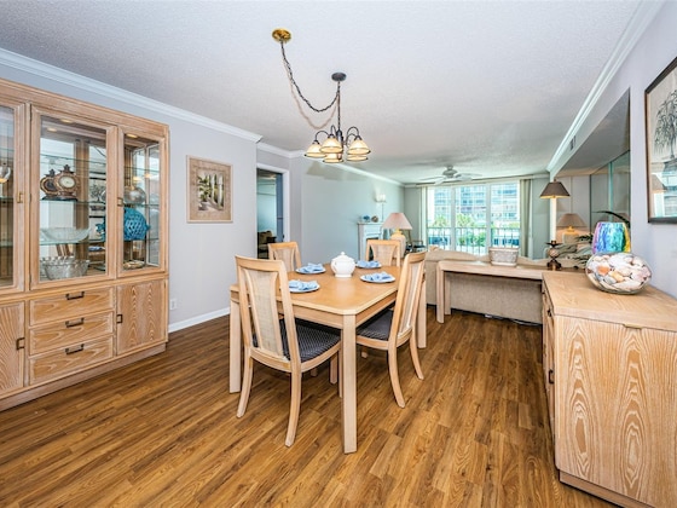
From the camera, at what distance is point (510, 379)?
7.64 feet

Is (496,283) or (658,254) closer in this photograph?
(658,254)

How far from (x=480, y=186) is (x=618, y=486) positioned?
314 inches

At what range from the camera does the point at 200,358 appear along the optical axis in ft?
8.59

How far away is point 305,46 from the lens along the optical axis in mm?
2060

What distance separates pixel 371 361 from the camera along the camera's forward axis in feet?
8.64

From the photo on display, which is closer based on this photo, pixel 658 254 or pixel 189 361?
pixel 658 254

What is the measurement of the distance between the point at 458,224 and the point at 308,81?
23.2 ft

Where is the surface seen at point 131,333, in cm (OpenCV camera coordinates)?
(-169, 64, 245)

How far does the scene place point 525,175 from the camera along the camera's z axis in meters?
7.55

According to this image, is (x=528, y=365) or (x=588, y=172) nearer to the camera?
(x=528, y=365)

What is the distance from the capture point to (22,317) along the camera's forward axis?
1.88 m

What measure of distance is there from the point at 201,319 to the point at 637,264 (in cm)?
369

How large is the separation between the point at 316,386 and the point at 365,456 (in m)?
0.72

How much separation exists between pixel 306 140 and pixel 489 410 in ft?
12.3

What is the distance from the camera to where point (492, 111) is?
3359 mm

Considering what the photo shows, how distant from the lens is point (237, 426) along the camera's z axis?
5.76 ft

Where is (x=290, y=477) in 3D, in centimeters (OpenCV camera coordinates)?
(-22, 102, 141)

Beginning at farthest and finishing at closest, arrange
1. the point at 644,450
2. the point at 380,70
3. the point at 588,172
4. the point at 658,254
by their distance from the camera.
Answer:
the point at 588,172 > the point at 380,70 > the point at 658,254 > the point at 644,450

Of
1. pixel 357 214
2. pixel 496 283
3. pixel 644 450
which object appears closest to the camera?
pixel 644 450

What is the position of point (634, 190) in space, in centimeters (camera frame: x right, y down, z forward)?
(191, -41, 208)

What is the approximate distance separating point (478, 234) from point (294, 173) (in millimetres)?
5680

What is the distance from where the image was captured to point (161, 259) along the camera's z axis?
2.70 m
